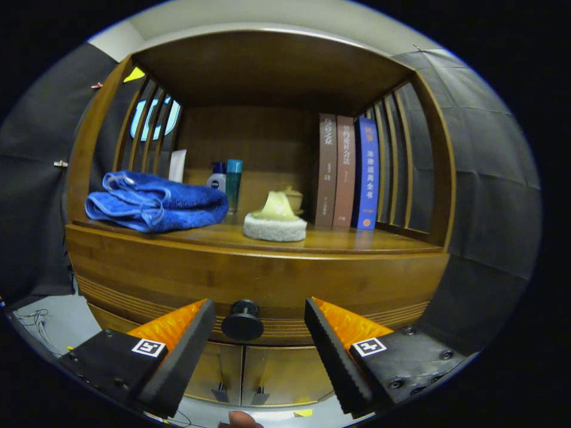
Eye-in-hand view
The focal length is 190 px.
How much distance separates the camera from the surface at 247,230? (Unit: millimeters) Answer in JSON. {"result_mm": 207}
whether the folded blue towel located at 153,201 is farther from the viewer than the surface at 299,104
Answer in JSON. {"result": false}
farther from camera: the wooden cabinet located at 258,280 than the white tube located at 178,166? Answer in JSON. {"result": false}
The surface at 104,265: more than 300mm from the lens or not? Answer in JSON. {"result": false}
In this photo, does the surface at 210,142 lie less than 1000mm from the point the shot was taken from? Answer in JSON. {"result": true}
